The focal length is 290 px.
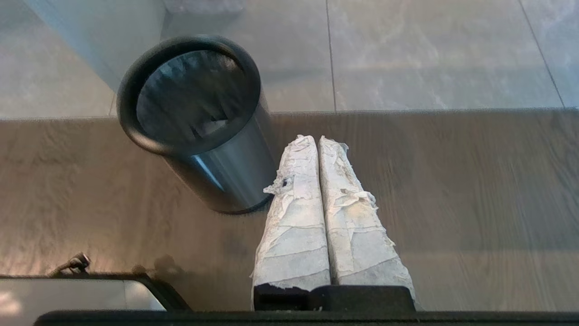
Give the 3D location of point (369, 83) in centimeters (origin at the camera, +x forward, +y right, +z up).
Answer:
(81.4, 22.0, 22.4)

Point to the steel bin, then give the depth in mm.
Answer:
(217, 149), 401 mm

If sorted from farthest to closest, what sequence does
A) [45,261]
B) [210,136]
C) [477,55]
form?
[477,55], [45,261], [210,136]

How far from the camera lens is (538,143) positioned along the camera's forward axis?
29.33 inches

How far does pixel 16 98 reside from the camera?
817 millimetres

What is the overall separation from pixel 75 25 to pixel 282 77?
47.4 cm

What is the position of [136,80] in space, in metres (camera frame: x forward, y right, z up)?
(0.434, -0.230, 0.125)

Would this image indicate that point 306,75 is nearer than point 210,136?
No

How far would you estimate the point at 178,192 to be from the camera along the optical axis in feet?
2.311

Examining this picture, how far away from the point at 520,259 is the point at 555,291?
0.288 ft

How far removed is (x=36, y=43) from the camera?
0.898 meters

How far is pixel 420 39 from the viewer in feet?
2.860

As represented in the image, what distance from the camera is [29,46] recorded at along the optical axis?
89.2cm

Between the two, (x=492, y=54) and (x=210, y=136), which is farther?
(x=492, y=54)

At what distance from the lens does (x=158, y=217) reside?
683 millimetres

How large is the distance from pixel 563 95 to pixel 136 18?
116.4 centimetres

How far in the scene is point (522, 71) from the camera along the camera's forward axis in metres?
0.826

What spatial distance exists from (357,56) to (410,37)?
17.9cm
